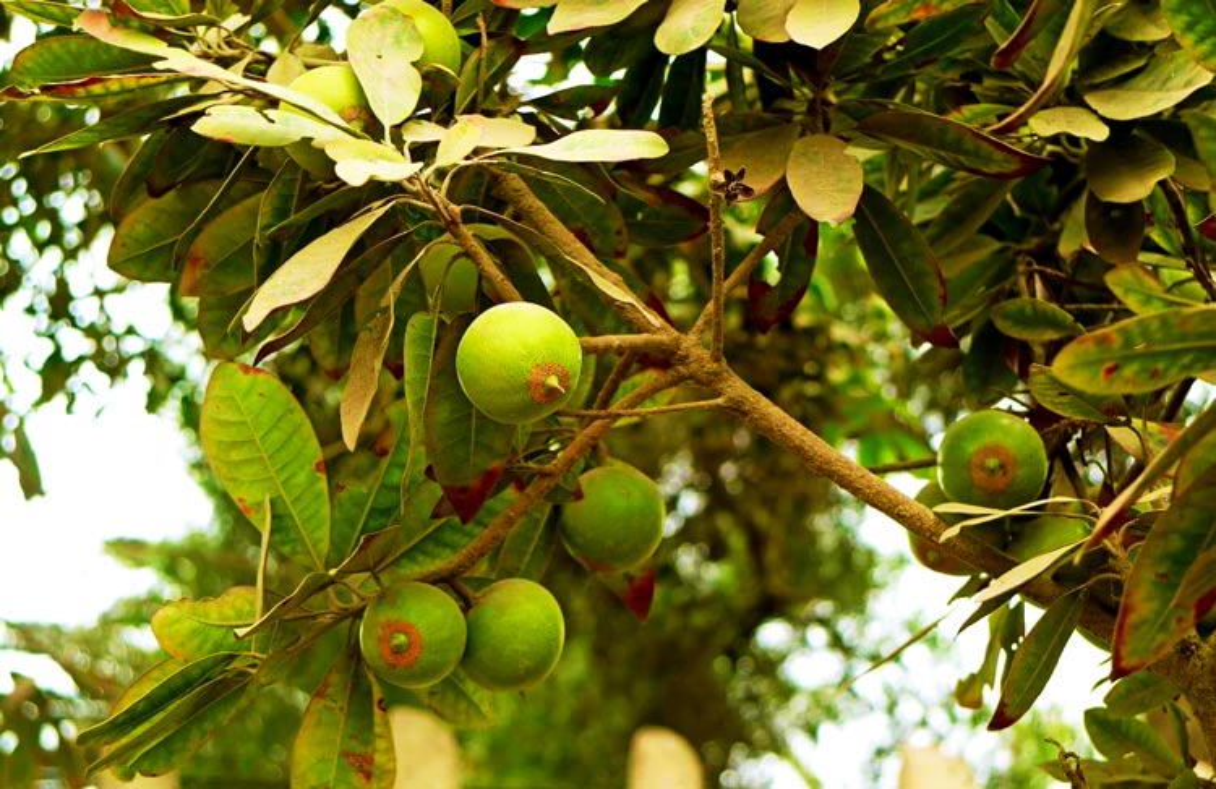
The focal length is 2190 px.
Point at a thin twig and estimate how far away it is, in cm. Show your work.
Pixel: (714, 230)
Endpoints: (707, 94), (717, 360)
Size in pixels = √((717 − 707)² + (360 − 94)²) = 266 px
Actual size ≈ 13.7 cm
Depth = focal length × actual size / size in pixels = 2190 × 13.7 / 266 = 112.8 cm
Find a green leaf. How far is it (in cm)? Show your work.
Pixel: (268, 459)
Endpoints: (221, 363), (321, 567)
Size in pixels = √((321 − 221)² + (567 − 363)²) = 227 px
Actual size ≈ 13.4 cm
Depth = focal length × actual size / size in pixels = 2190 × 13.4 / 227 = 129.3 cm
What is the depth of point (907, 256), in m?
1.33
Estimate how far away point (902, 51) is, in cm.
132.0
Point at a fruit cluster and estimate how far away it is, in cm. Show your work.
Pixel: (462, 635)
Endpoints: (359, 635), (565, 634)
Size in pixels = √((565 − 359)² + (635 − 634)²) = 206 px
Actual size ≈ 11.9 cm
Depth = focal length × actual size / size in pixels = 2190 × 11.9 / 206 = 126.5 cm
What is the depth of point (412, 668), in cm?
122.9
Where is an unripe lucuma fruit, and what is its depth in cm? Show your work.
Pixel: (518, 362)
Endpoints: (459, 378), (581, 347)
Size in pixels = √((581 − 459)² + (378 − 347)²) = 126 px
Actual size ≈ 6.5 cm
Depth = focal length × actual size / size in pixels = 2190 × 6.5 / 126 = 113.0 cm
